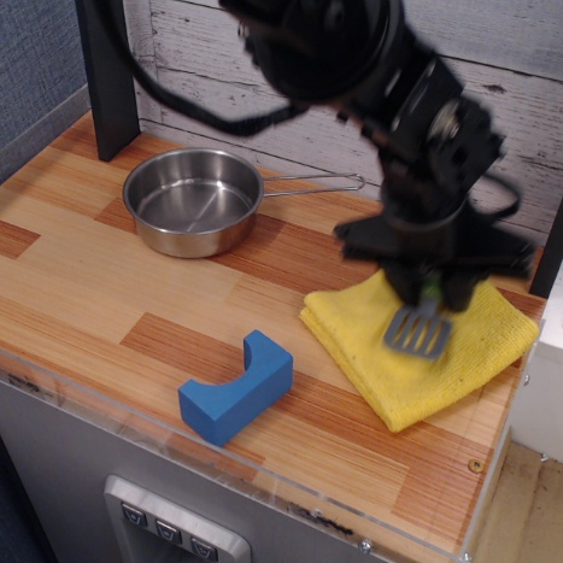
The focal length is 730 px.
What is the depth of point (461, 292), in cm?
40.7
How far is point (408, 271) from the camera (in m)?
0.410
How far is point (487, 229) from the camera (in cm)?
38.4
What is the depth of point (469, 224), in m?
0.388
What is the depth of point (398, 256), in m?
0.407
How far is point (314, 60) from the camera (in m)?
0.216
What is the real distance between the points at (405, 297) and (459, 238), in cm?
6.0
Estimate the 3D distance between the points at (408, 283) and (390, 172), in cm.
10.1
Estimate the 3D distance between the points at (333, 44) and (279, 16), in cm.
2.3
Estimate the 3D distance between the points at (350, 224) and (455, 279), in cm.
6.4
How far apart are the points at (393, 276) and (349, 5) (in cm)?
22.3
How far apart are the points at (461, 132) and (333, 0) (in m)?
0.113
